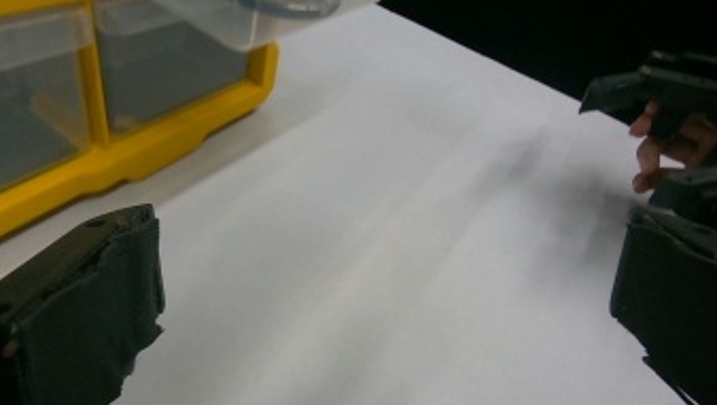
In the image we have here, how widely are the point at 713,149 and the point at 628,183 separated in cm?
10.7

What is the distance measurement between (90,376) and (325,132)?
0.295m

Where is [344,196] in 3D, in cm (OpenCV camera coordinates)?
(-0.9, -0.4, 30.5)

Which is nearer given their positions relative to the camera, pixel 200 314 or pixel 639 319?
pixel 639 319

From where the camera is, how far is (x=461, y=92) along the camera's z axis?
0.463 m

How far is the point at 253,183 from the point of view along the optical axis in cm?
29.0

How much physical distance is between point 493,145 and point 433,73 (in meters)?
0.116

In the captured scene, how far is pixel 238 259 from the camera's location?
0.805ft

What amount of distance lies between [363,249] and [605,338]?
155mm

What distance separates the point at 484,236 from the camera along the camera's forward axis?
12.39 inches

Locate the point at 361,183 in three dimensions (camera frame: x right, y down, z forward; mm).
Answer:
(2, -13, 319)

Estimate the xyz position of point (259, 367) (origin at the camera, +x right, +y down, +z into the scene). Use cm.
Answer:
(-4.5, 7.5, 20.6)

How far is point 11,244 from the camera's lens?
0.214 m

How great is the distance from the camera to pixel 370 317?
24.3cm

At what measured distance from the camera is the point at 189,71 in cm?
26.9

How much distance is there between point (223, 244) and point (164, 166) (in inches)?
2.72

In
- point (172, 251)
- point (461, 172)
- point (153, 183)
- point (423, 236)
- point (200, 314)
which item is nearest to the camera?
point (200, 314)

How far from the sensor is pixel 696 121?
1.051 feet

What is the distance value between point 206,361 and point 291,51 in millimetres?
309

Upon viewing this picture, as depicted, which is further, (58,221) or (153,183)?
(153,183)

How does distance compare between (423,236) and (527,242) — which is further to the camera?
(527,242)

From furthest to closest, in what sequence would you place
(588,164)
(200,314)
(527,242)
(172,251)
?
(588,164) → (527,242) → (172,251) → (200,314)

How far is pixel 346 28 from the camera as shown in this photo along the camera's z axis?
1.638 feet
